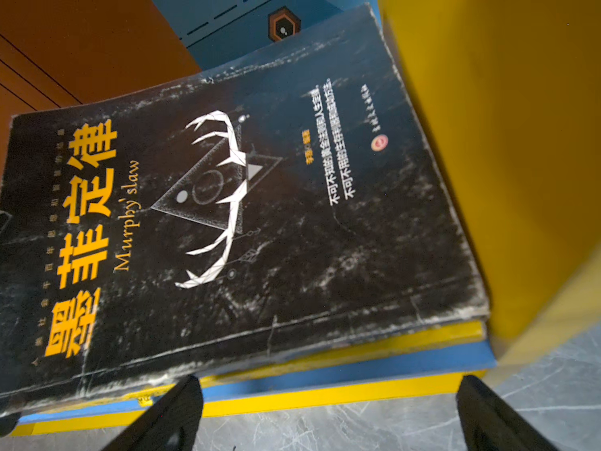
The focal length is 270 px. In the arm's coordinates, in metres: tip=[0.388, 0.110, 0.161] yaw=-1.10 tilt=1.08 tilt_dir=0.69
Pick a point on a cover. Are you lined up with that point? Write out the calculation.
Cover: at (233, 227)
Where the gripper would land if lowered straight down: (335, 392)
Gap right in the picture ≈ -0.029 m
Gap up in the picture ≈ 0.055 m
Picture right, in the arm's axes = (cos(yaw), sin(yaw)) = (cos(-1.10), sin(-1.10)) = (0.454, -0.891)
Picture up, in the arm's axes = (-sin(yaw), cos(yaw)) = (0.891, 0.454)
Move = gap right × picture right + gap up × picture up = -0.029 × (0.454, -0.891) + 0.055 × (0.891, 0.454) = (0.036, 0.051) m
Goal = tip + move = (0.388, 0.110) + (0.036, 0.051) = (0.424, 0.161) m
Length of the move = √(0.036² + 0.051²) = 0.062 m
Lined up (within 0.02 m)? 0.062 ≥ 0.02, so no
